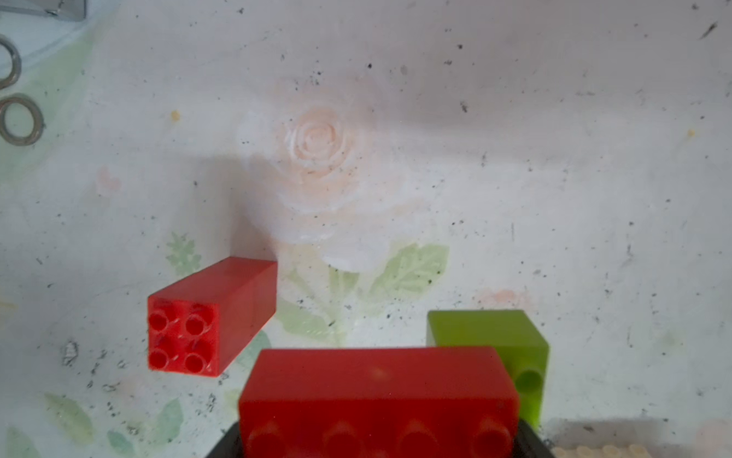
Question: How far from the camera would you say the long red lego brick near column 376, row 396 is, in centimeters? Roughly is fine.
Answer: Its depth is about 8 cm.

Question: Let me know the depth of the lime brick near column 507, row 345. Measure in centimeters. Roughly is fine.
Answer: About 10 cm from the camera.

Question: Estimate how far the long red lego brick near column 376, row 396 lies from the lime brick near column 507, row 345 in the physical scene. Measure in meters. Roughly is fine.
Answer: They're about 0.04 m apart.

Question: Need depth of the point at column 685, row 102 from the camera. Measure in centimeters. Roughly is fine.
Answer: Its depth is about 20 cm.

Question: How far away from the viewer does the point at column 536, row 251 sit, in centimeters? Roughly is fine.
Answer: Looks like 22 cm.

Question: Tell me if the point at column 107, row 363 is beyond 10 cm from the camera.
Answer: Yes

